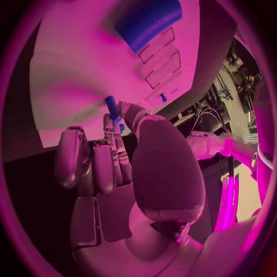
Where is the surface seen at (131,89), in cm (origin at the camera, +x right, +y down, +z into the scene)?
(-1.0, -7.8, 14.2)

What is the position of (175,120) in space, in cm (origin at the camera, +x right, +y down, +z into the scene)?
(83.6, -29.6, 152.8)

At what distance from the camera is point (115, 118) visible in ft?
0.40

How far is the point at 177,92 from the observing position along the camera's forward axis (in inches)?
9.27

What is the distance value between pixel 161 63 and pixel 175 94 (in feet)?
0.60

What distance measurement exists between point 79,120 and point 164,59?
18.0 centimetres

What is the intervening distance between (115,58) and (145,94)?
0.11 m

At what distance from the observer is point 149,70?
0.10m

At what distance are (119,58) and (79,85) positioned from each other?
2.42 inches

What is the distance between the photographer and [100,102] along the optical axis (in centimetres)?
13.0

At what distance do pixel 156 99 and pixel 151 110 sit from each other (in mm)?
62

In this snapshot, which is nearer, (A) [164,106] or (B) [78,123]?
(B) [78,123]

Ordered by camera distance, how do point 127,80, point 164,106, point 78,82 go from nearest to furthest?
1. point 78,82
2. point 127,80
3. point 164,106

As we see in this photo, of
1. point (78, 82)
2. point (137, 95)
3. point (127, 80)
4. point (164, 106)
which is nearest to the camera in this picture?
point (78, 82)

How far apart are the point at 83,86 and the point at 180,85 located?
0.26 metres

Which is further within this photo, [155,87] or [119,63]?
[155,87]

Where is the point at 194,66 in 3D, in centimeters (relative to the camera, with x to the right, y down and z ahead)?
(15.3, -15.2, 13.5)

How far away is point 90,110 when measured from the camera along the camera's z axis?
0.434ft

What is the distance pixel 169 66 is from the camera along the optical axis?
10.5 cm

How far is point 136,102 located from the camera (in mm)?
191

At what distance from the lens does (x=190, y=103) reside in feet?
1.53

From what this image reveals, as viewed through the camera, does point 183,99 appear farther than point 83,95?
Yes

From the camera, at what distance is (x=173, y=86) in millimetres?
185
